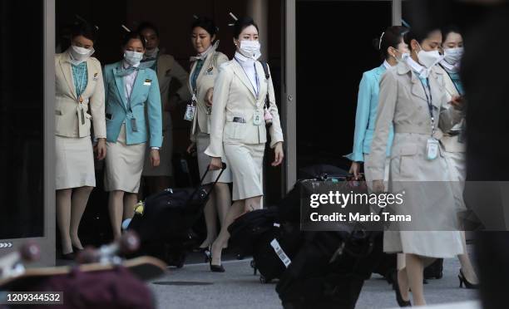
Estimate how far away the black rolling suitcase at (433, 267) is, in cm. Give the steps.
Endpoints: (436, 258), (436, 279)
Real size ~ 15.8 cm
Apparent size = 279 - 258 = 21 px
Focal length ~ 2100 px
Depth = focal length * real size / apparent size = 2100 * 15.8 / 21 = 1580.0 cm
